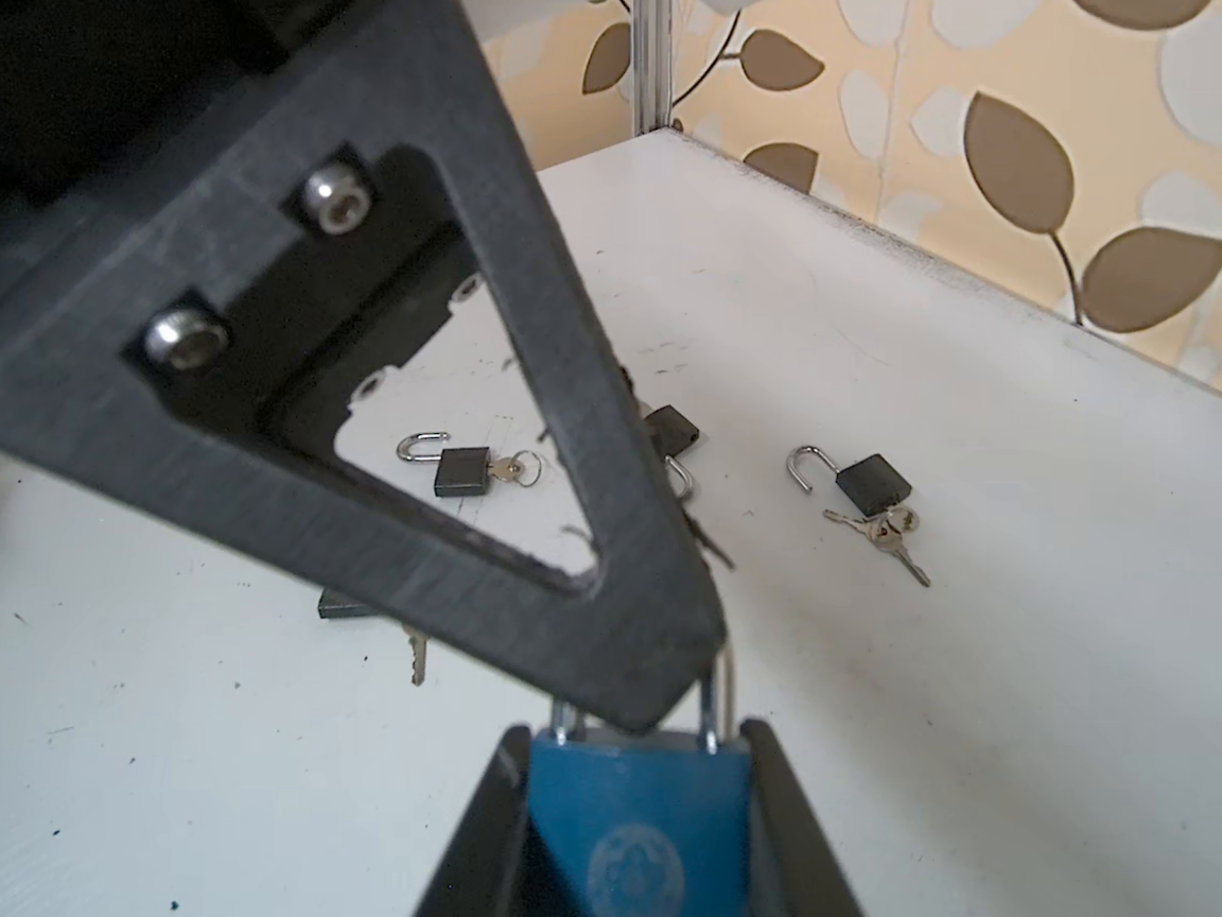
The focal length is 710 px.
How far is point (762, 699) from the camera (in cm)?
32.6
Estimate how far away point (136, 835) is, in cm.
28.7
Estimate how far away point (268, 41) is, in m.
0.075
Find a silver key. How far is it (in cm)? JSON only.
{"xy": [885, 529], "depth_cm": 39.5}
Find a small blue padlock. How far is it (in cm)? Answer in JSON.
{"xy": [638, 803], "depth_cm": 7.6}
